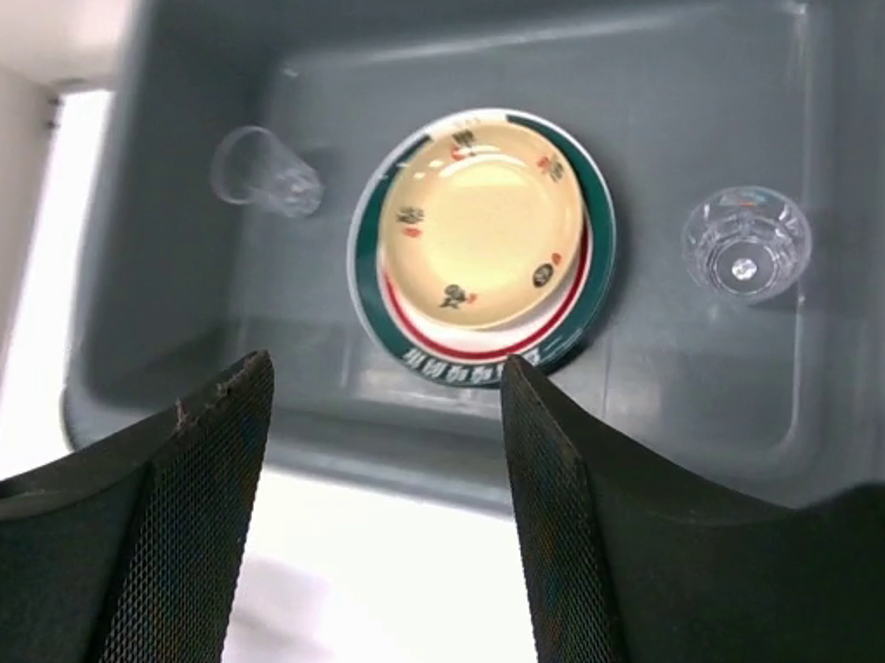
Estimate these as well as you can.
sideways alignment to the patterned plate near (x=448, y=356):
31 mm right.
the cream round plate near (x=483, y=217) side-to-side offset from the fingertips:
56 mm right.
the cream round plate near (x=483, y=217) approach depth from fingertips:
273 mm.
